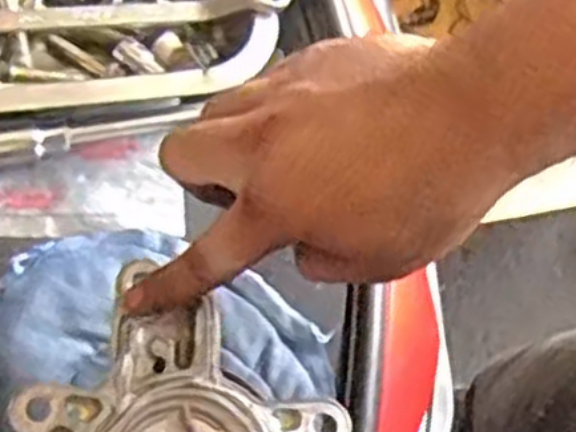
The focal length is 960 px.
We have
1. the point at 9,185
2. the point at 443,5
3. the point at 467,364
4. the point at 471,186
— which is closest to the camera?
the point at 471,186

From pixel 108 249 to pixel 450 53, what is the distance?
204 mm

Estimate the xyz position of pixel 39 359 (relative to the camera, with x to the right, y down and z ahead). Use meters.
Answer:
(-0.107, 0.062, 0.410)

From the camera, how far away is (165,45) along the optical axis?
0.50 m

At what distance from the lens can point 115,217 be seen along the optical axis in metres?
0.48

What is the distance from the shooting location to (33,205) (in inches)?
18.59

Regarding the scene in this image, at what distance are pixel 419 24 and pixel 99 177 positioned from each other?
1111 mm

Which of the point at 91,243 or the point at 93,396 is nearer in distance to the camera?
the point at 93,396

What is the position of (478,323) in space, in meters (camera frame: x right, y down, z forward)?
(0.283, 0.160, 1.421)

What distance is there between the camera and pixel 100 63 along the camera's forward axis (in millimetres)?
503

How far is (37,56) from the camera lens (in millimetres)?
508

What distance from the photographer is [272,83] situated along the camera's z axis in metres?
0.35

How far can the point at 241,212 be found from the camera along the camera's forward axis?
33.4cm

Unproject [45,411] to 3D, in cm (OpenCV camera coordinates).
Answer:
(-9.2, 7.4, 36.3)

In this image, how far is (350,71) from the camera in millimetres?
332

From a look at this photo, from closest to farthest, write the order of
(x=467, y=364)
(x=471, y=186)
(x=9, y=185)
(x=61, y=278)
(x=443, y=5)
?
1. (x=471, y=186)
2. (x=61, y=278)
3. (x=9, y=185)
4. (x=467, y=364)
5. (x=443, y=5)

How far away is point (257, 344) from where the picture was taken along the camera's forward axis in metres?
0.45

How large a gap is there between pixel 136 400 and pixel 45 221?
131 millimetres

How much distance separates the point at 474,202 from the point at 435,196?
0.51 inches

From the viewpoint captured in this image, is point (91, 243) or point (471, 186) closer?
point (471, 186)

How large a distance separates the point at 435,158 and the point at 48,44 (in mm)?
271

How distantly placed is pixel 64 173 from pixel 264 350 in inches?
5.36

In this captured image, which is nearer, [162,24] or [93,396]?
[93,396]
